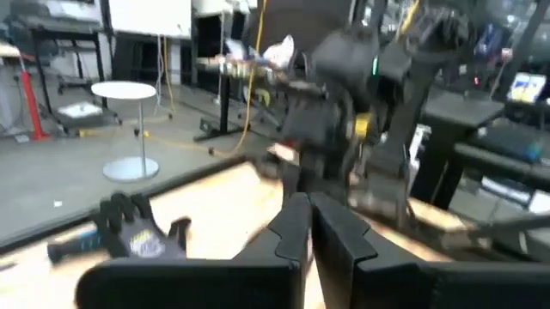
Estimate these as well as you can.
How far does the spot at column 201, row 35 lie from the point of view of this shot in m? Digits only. 4.78
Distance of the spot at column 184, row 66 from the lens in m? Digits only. 5.15
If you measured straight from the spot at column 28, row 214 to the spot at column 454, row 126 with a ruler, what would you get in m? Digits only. 2.23
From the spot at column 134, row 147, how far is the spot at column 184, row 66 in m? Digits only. 2.93
